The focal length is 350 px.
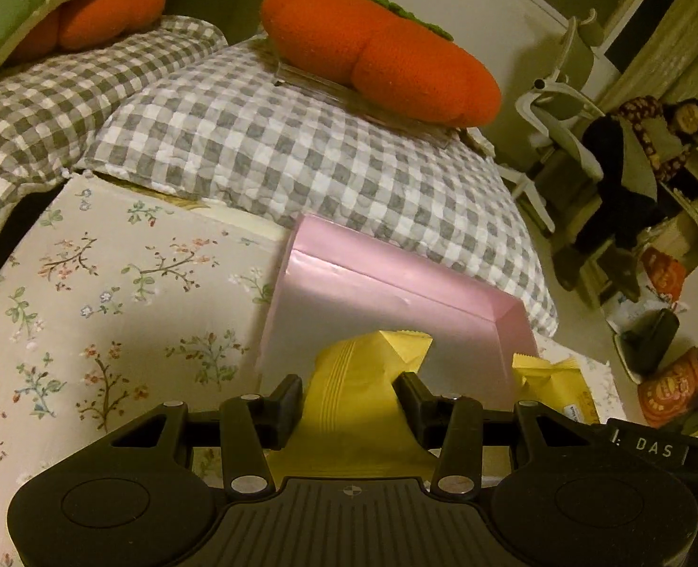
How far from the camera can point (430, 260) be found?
32.0 cm

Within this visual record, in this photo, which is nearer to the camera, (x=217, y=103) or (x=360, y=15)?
(x=217, y=103)

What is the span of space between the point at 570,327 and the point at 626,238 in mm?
539

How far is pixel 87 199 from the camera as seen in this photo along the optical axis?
0.237 m

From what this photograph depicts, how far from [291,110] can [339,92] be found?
0.085m

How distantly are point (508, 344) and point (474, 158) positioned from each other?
1.043 feet

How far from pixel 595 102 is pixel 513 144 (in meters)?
0.646

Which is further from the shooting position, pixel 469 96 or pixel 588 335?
pixel 588 335

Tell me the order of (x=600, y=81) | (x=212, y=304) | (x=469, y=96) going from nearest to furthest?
1. (x=212, y=304)
2. (x=469, y=96)
3. (x=600, y=81)

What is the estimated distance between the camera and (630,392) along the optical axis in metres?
1.080

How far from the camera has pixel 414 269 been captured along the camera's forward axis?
1.065 ft

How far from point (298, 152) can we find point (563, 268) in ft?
4.819

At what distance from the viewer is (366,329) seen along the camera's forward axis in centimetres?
29.0

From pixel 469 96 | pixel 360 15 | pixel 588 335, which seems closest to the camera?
pixel 360 15

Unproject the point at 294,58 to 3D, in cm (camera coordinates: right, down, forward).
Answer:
(-6.3, -26.0, 34.5)

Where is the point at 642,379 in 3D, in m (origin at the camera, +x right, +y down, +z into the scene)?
(1.327, 0.419, 1.136)

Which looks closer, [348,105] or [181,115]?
[181,115]

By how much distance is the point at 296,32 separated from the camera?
314mm

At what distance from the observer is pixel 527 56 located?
1.497 meters

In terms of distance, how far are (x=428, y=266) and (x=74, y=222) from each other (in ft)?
1.037

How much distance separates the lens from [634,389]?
1106mm

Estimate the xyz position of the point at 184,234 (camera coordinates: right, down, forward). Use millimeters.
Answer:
(-136, -41, 268)

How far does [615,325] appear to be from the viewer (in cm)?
132.0
